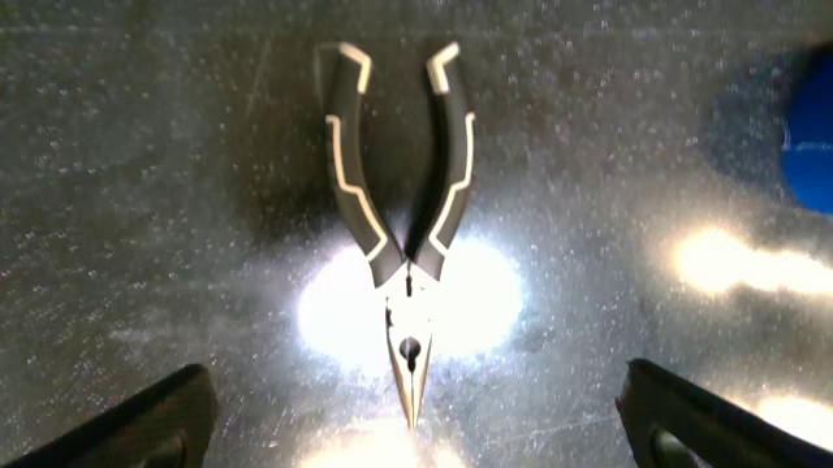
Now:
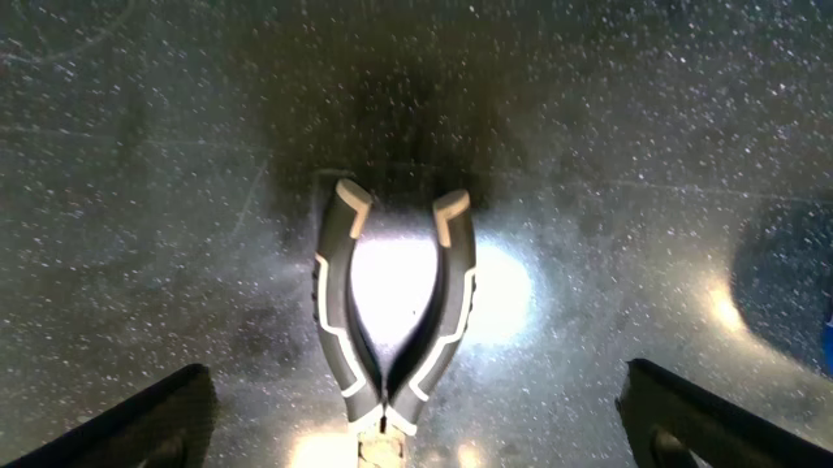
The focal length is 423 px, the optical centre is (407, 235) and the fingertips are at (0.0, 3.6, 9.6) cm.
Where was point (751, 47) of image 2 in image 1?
out of view
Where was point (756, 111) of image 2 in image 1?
out of view
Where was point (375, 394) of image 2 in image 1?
[398, 253]
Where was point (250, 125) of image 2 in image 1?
[249, 6]
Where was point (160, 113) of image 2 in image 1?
[164, 2]
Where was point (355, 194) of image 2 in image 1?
[357, 51]
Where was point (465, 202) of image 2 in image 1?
[455, 49]
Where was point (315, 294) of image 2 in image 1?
[331, 156]
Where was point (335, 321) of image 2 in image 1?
[352, 180]
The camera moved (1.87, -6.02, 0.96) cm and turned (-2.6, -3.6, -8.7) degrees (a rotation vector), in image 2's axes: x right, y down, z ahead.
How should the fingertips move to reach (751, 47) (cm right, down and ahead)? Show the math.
In image 1: out of view, so can't triangulate
Depth ≈ 14.5 cm
Right of the camera = (x − centre x) × depth ÷ focal length = (751 − 407) × 14.5 ÷ 423 = 11.8 cm
Down from the camera = (y − centre y) × depth ÷ focal length = (47 − 235) × 14.5 ÷ 423 = -6.4 cm
Offset = (right, down, depth) − fingertips = (11.8, -6.4, 14.5) − (0.0, 3.6, 9.6) = (11.8, -10.0, 4.9) cm
Is that point where the fingertips would close? no
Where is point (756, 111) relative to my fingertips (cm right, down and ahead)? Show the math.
In image 1: out of view, so can't triangulate
Depth ≈ 15.2 cm
Right of the camera ≈ 12.7 cm
Down from the camera ≈ -4.5 cm
Offset = (right, down, depth) − fingertips = (12.7, -4.5, 15.2) − (0.0, 3.6, 9.6) = (12.7, -8.1, 5.6) cm
Is that point where the fingertips would close? no
